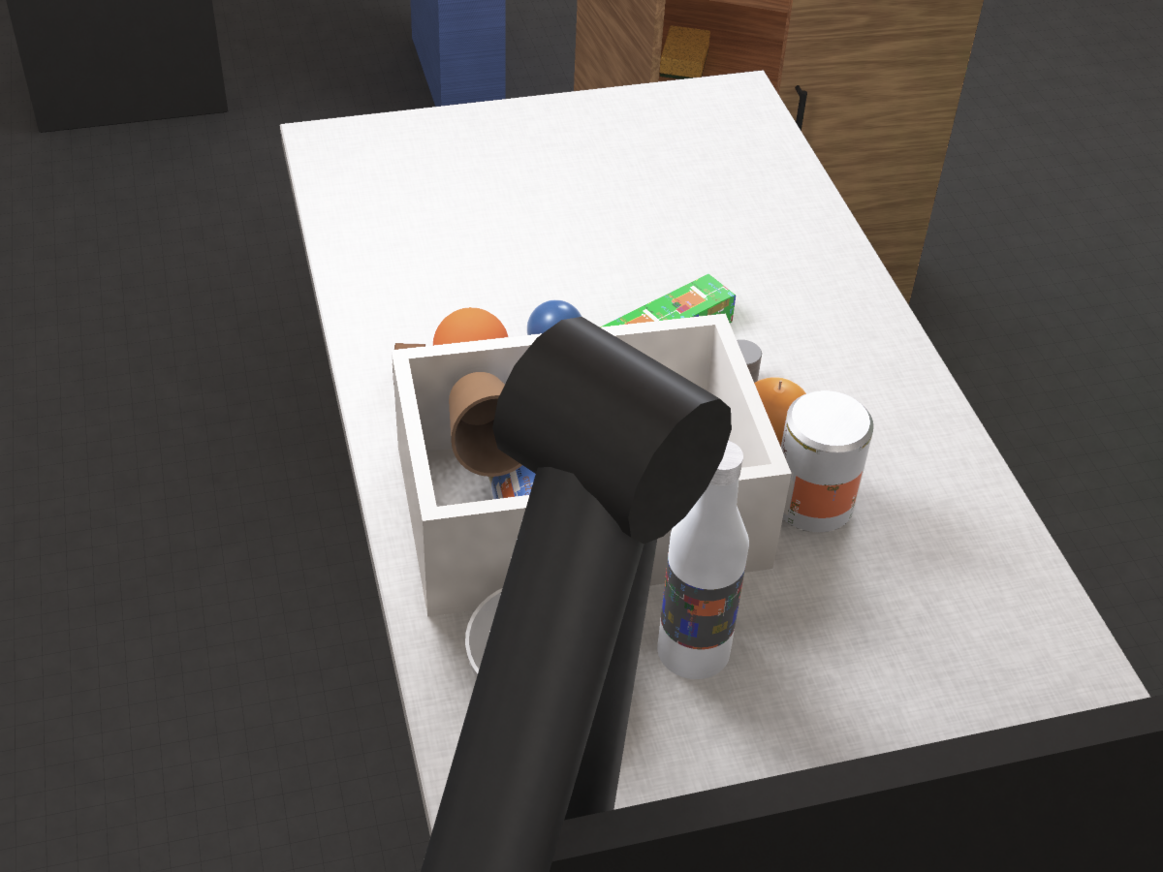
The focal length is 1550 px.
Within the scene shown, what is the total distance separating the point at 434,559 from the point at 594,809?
0.43 meters

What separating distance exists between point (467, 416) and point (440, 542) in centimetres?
16.2

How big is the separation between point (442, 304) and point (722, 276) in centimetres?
29.4

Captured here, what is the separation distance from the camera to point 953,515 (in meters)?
1.39

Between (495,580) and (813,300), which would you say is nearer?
(495,580)

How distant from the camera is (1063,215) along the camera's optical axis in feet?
10.59

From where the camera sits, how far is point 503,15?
10.548 ft

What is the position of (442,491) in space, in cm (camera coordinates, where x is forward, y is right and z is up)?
(138.5, -12.4, -5.0)

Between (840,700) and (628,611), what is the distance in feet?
1.85

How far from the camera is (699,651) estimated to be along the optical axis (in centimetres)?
122.8

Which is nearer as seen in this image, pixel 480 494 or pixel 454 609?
pixel 454 609

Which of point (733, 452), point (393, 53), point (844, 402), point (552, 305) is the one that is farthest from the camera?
point (393, 53)

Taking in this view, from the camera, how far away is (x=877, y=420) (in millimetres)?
1475

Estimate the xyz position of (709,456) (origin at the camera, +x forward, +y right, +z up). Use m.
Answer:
(0.679, 0.056, -0.009)

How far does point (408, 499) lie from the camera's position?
1359 millimetres

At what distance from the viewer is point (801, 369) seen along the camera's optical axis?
4.990ft

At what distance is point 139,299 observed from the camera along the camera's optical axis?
9.618 ft
